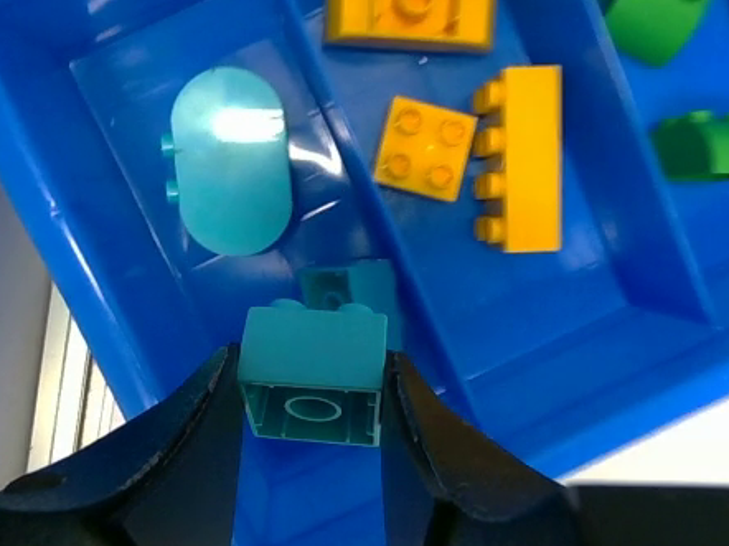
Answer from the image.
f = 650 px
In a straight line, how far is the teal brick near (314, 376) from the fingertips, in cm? 1.6cm.
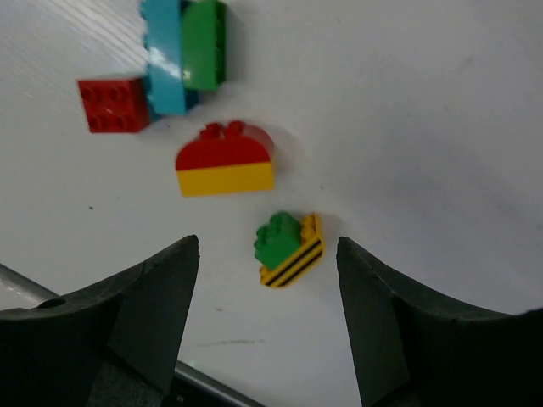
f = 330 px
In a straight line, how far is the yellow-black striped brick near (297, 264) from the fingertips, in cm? 10.2cm.
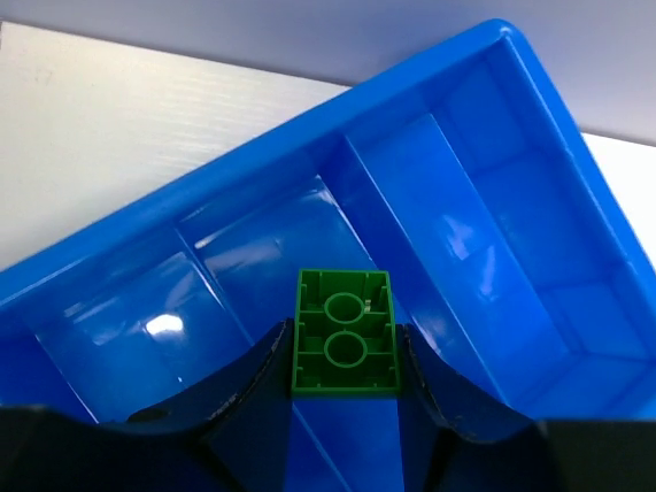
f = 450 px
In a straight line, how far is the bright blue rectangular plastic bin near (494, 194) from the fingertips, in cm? 15.8cm.
